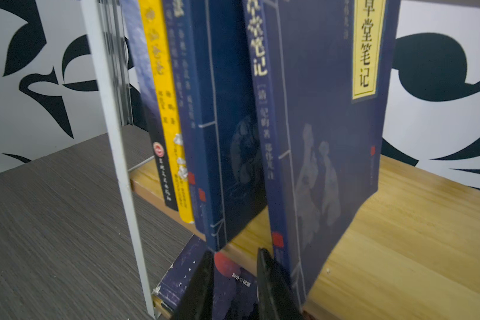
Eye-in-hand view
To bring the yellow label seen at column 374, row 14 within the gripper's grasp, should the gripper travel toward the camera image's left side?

No.

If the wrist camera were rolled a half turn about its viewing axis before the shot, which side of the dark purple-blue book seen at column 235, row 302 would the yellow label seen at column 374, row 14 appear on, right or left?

Left.

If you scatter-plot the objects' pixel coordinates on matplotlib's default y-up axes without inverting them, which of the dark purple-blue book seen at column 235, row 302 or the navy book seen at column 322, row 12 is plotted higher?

The dark purple-blue book.

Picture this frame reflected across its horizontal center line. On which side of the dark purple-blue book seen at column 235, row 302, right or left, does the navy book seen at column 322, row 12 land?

Right.

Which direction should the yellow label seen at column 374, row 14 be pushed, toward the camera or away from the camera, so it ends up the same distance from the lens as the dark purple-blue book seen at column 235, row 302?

Away from the camera.

